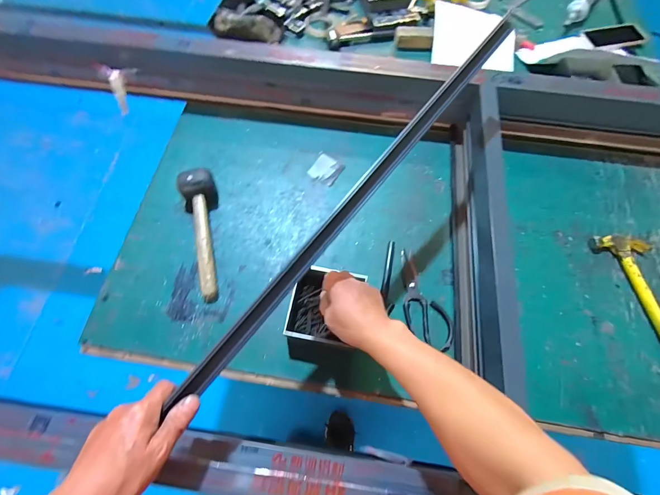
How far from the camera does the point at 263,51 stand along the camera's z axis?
74.5cm

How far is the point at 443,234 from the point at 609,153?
1.459ft

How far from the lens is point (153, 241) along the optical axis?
0.646 m

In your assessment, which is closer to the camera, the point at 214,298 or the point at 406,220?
the point at 214,298

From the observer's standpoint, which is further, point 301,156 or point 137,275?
point 301,156

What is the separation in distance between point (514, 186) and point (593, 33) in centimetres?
58.4

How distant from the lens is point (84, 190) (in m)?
1.564

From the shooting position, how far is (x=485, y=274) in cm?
54.7

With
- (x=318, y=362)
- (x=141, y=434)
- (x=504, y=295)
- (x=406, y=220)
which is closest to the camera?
(x=141, y=434)

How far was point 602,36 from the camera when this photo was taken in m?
0.901

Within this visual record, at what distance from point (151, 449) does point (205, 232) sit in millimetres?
394

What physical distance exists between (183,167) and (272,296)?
45.6 centimetres

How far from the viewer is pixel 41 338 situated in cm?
120.2

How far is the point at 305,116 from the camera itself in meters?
0.795

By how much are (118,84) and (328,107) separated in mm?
479

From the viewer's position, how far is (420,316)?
23.63 inches

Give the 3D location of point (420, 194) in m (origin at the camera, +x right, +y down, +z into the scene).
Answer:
(0.195, -0.114, 0.715)

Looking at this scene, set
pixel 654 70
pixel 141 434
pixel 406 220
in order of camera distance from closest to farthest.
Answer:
pixel 141 434 → pixel 406 220 → pixel 654 70

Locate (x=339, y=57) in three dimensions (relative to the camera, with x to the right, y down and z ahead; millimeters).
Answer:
(21, -413, 724)

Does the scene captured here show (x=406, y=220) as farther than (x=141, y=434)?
Yes

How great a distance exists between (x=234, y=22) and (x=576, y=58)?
0.838 metres

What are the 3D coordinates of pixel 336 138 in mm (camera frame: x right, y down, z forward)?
(16, -259, 785)

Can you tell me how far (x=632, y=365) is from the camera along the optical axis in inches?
22.49
